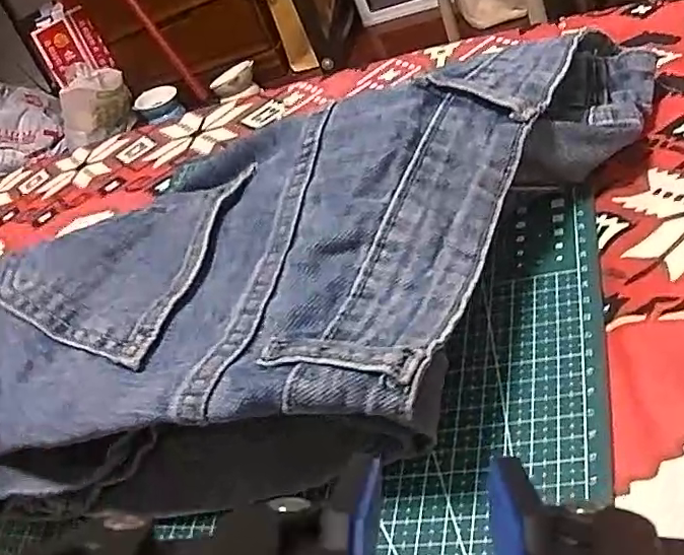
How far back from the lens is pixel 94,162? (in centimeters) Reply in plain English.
About 65.6 centimeters from the camera.

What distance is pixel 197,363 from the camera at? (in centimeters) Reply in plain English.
Close to 27.3 centimeters.

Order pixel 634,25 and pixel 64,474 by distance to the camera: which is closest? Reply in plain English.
pixel 64,474

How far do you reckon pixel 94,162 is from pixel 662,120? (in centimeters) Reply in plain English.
Around 48.4 centimeters.

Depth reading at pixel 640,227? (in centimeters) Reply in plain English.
Roughly 33.2 centimeters.

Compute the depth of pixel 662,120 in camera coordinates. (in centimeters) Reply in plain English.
Pixel 662,120 sits about 38.8 centimeters away.

